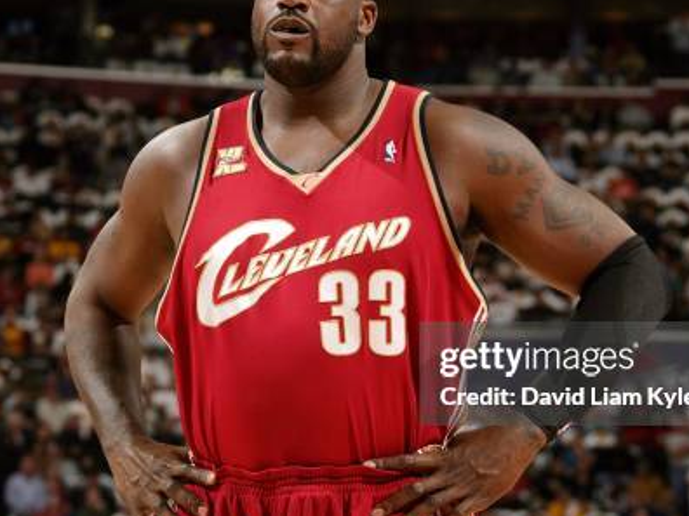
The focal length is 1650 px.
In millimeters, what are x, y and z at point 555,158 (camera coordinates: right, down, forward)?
(2714, -1273, 21237)

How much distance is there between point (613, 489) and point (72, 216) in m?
7.41

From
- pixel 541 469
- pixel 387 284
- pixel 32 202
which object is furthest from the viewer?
pixel 32 202

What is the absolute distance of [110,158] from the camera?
2084 centimetres

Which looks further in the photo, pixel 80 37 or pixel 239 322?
pixel 80 37

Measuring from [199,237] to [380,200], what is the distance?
15.3 inches

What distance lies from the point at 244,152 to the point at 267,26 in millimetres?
282

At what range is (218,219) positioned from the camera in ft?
11.3

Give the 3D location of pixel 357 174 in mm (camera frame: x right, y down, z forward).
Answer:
(27, -173, 3418)

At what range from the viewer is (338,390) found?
3.28 m

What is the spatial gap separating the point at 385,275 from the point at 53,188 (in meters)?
16.4

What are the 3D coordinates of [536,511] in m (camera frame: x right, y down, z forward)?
(1.54, 2.04, 13.27)

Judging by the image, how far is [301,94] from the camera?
3.54m

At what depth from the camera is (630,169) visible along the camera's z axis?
2111 centimetres

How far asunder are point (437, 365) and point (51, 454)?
10206mm

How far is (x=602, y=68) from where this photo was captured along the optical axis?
25.6m

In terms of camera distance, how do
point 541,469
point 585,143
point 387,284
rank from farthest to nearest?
1. point 585,143
2. point 541,469
3. point 387,284

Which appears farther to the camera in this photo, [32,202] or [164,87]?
[164,87]

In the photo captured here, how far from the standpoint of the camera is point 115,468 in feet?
11.6

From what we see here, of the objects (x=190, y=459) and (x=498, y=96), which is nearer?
(x=190, y=459)

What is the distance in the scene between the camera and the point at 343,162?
3.44 m

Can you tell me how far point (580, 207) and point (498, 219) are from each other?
0.56 feet

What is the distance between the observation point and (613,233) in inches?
135
